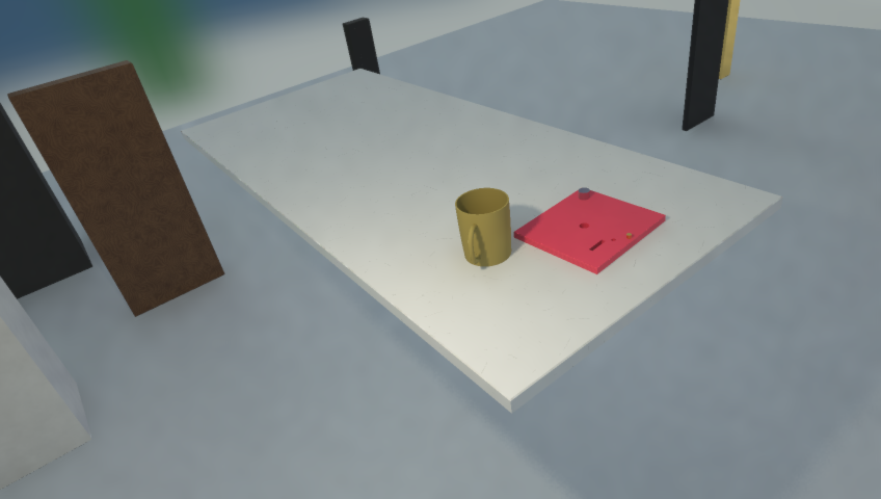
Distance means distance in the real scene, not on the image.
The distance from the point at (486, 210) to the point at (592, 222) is 210 millimeters.
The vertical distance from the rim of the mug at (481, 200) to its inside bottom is 111 millimeters.
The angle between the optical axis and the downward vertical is 56°.
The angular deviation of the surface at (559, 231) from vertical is 90°.
